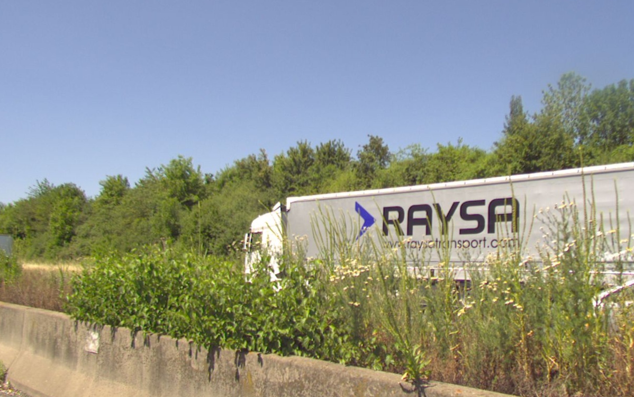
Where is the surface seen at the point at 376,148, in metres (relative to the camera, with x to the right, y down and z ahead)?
(3.90, -3.16, 34.85)

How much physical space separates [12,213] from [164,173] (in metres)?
37.5

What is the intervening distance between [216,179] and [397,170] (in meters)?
33.2

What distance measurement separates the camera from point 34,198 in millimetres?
76593

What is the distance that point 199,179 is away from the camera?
5789cm

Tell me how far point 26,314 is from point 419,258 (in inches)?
192

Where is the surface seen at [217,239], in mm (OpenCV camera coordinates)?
(-7681, 3087, 40942)

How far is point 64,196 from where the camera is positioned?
64.8 m

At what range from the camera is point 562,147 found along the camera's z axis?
28.2m

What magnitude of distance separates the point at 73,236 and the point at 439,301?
228 feet

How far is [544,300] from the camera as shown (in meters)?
2.67

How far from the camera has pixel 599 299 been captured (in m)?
2.46

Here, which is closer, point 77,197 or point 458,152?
point 458,152

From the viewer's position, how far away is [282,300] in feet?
14.0

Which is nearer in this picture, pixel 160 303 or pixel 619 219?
pixel 619 219

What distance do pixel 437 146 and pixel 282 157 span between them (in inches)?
655

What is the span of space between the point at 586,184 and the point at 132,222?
185 feet

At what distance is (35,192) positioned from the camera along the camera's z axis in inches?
2979

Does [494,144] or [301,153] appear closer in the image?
[494,144]

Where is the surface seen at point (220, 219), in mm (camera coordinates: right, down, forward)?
(-7534, 1619, 41692)

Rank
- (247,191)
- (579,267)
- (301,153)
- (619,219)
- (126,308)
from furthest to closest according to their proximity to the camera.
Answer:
1. (247,191)
2. (301,153)
3. (126,308)
4. (579,267)
5. (619,219)

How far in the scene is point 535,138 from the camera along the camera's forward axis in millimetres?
27288

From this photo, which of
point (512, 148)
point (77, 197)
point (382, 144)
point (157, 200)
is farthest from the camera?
point (77, 197)
